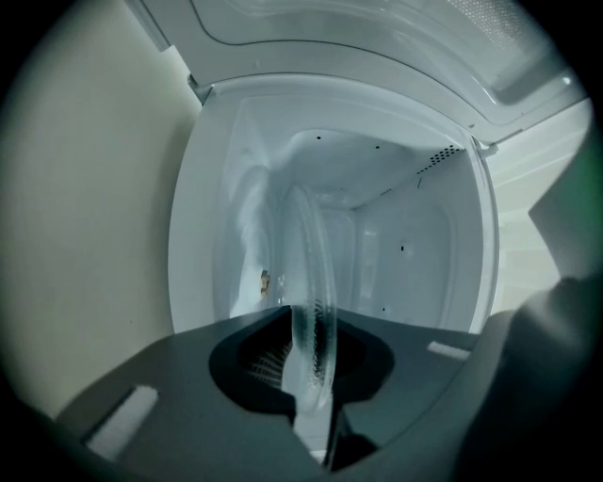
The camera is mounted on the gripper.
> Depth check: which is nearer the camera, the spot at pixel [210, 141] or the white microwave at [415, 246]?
spot at pixel [210, 141]
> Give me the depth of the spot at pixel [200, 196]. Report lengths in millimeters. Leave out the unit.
63
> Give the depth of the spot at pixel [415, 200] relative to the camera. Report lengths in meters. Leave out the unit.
0.136
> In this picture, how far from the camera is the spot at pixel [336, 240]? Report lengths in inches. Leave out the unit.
12.1
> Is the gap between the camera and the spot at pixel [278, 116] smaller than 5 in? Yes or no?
yes
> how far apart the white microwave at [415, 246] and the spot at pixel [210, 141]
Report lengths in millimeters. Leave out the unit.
222
